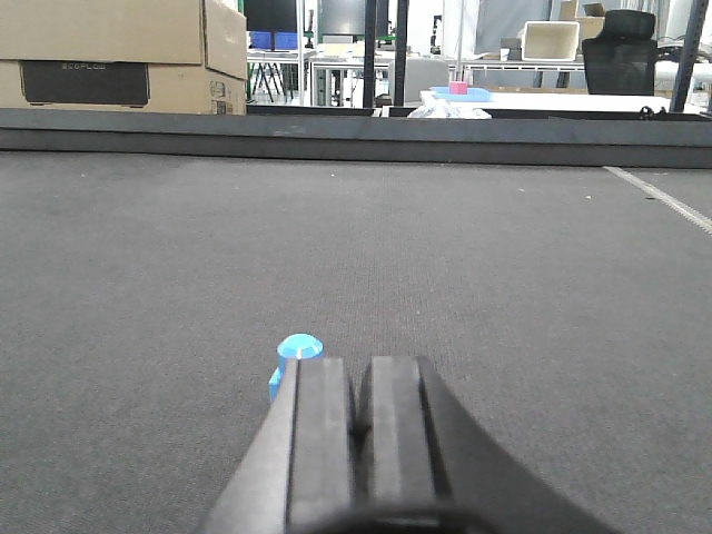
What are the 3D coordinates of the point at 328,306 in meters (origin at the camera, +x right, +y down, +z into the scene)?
(-0.024, 0.052, 0.493)

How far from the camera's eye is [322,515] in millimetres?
73

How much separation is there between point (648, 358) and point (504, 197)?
17.05 inches

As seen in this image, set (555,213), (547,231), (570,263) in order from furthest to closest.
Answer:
(555,213), (547,231), (570,263)

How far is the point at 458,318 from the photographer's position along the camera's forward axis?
46.8cm

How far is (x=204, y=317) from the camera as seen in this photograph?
474mm

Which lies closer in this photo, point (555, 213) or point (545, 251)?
point (545, 251)

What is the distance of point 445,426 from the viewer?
9.0 centimetres

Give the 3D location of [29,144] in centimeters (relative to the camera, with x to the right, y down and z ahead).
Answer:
(-65.5, -21.1, 111.7)

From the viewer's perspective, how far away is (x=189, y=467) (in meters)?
0.307

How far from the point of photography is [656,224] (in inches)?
27.84

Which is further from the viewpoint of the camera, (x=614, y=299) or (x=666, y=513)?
(x=614, y=299)

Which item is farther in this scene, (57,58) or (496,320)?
(57,58)

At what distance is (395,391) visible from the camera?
101 millimetres

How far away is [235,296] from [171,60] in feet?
2.223

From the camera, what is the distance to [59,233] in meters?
0.684

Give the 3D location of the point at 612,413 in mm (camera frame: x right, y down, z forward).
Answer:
(163, 105, 353)

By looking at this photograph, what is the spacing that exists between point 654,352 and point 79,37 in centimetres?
105.0

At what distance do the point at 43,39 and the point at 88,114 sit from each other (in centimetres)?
14.7

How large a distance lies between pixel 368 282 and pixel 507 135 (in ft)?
1.970

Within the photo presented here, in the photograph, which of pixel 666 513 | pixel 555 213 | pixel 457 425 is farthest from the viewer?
pixel 555 213

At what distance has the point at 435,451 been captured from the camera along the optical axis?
0.277ft

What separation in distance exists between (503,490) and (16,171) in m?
1.152
